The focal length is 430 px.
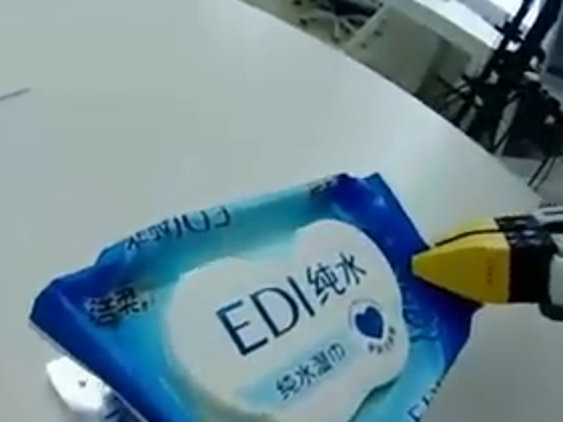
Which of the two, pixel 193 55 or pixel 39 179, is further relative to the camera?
pixel 193 55

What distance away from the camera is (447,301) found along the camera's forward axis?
0.621 ft

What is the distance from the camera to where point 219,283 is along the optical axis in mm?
137

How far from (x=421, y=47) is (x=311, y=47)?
72.87 inches

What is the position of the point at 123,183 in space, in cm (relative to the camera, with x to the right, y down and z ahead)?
(-10.1, -2.0, 25.9)

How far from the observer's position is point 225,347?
0.12m

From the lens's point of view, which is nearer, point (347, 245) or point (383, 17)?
point (347, 245)

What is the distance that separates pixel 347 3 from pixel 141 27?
133.58 inches

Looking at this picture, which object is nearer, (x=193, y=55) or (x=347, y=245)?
(x=347, y=245)

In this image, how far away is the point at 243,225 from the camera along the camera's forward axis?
6.09 inches

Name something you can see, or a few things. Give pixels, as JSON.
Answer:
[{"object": "small silvery packet", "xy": [93, 391]}]

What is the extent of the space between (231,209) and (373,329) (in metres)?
0.07

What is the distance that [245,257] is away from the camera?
0.491 ft

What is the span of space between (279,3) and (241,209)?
12.904 feet

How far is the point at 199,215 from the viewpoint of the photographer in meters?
0.14

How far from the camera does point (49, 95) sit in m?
0.30

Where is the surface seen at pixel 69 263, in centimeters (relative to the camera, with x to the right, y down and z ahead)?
(-11.2, 2.6, 20.3)

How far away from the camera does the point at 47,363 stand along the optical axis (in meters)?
0.16
